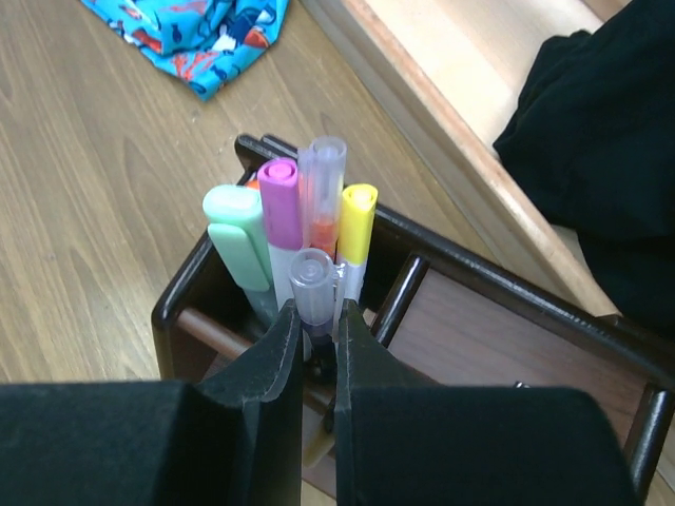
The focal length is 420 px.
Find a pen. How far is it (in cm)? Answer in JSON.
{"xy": [277, 176], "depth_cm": 11.9}
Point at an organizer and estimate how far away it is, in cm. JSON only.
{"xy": [454, 315], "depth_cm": 15.9}
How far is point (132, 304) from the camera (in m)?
0.287
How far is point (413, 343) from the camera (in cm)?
15.8
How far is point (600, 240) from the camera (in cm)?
26.9
